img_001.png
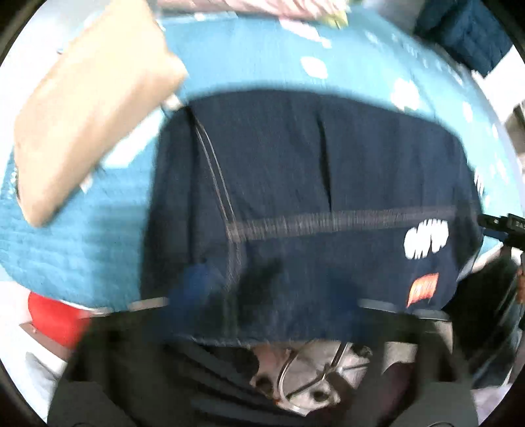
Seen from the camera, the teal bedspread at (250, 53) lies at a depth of 24.5 centimetres.
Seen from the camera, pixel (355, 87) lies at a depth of 25.5 centimetres.
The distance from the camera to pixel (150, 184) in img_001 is 17.3 centimetres.
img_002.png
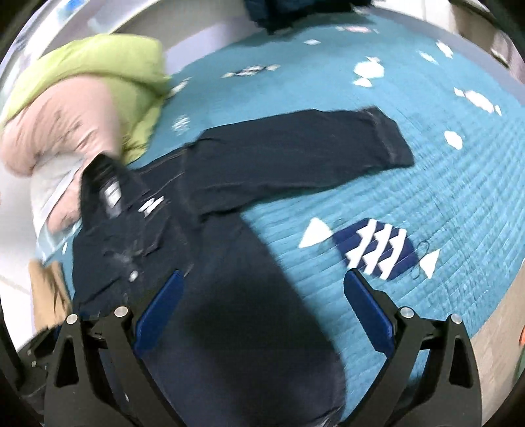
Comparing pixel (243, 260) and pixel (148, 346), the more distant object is pixel (243, 260).
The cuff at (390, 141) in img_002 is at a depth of 23.0 centimetres.
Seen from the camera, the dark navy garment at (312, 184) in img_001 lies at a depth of 18.3 centimetres.
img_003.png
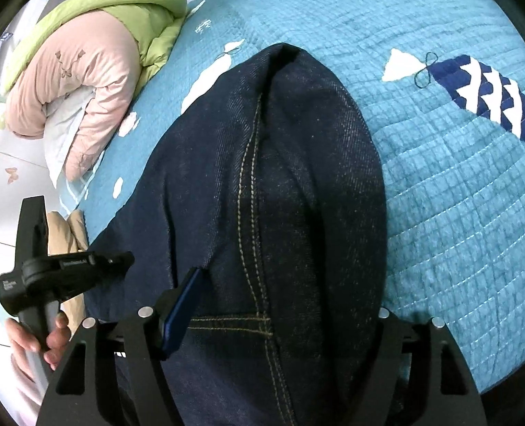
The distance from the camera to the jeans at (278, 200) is 10.8 centimetres.
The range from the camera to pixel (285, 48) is 12.4 centimetres.
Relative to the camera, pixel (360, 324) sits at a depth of 7.0 centimetres.
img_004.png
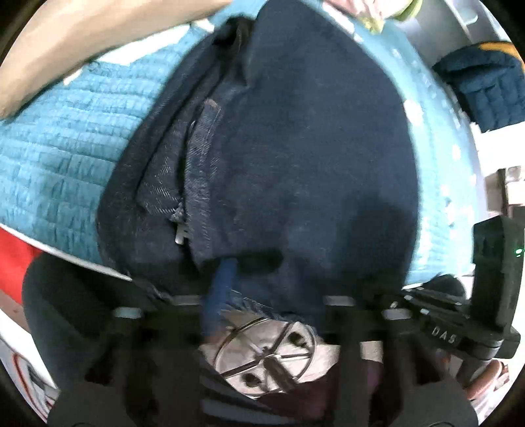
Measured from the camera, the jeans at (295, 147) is 13.1 centimetres away.
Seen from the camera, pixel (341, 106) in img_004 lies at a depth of 14.0 centimetres.
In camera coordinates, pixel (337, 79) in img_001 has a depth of 25.3 centimetres.
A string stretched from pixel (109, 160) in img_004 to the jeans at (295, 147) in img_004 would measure 13.3 centimetres.
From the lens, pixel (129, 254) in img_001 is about 15.7 centimetres away.
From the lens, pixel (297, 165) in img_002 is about 25.4 centimetres away.
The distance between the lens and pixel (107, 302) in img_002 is 27.7 centimetres.
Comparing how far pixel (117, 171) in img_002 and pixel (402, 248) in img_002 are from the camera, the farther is pixel (117, 171) in img_002.
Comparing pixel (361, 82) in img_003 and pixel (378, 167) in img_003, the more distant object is pixel (361, 82) in img_003.
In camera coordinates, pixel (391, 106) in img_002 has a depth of 27.0 centimetres.
